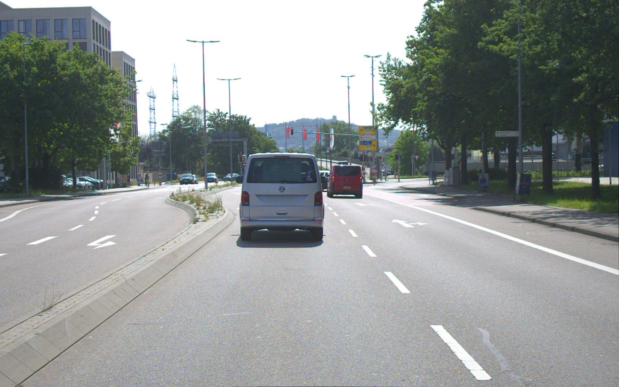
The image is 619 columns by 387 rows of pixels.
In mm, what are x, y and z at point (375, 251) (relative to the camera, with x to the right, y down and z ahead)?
(1308, 1191, 21361)

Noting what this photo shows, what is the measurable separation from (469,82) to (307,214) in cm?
3956

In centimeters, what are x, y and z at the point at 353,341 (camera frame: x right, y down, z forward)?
(43, 140, 1025)

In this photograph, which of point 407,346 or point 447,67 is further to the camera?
point 447,67

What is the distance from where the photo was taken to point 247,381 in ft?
26.8

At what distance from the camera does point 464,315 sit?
12.1 metres

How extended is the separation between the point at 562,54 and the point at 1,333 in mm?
42332

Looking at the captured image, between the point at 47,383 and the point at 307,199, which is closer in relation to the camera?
the point at 47,383

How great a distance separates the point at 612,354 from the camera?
9.45 meters

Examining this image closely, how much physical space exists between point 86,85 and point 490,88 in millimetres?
30641

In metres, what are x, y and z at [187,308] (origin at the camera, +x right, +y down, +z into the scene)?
(-1.37, 1.34, 12.57)

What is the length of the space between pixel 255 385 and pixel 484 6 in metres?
50.7

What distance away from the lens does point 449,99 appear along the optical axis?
225 feet

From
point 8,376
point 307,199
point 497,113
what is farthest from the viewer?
point 497,113

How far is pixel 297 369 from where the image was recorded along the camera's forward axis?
29.1ft

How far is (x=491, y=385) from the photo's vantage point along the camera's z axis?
8.06 m

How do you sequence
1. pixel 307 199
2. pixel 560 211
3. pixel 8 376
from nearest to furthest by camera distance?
pixel 8 376 < pixel 307 199 < pixel 560 211

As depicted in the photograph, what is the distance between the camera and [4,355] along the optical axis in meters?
8.34

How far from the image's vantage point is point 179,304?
12.9 meters

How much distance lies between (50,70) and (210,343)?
65.7 m

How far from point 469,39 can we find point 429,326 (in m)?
48.9

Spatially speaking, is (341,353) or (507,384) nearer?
(507,384)

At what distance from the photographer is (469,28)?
5718 centimetres
